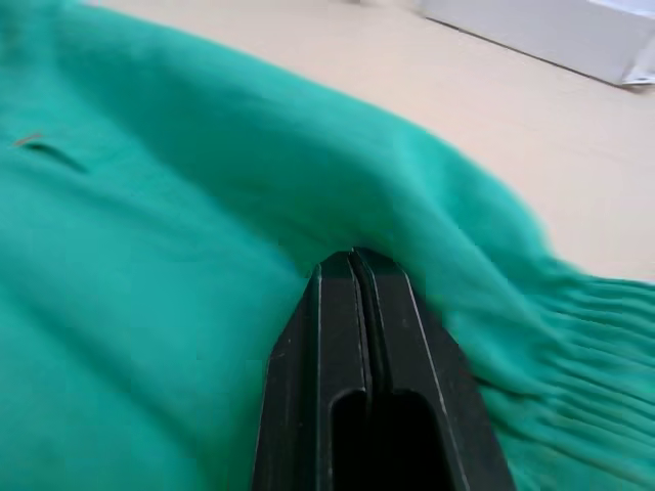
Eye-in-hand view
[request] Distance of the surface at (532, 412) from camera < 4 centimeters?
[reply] nope
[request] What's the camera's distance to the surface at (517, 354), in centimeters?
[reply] ~8.6 centimeters
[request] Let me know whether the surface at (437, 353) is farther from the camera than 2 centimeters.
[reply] yep
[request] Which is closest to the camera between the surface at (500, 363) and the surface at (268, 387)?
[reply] the surface at (268, 387)
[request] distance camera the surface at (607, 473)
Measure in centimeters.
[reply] ~7.6 centimeters
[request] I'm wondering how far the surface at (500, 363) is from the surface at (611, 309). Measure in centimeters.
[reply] ~2.7 centimeters
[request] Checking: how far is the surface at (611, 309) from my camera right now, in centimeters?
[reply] ~8.7 centimeters
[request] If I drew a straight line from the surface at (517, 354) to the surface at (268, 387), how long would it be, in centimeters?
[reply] ~5.6 centimeters
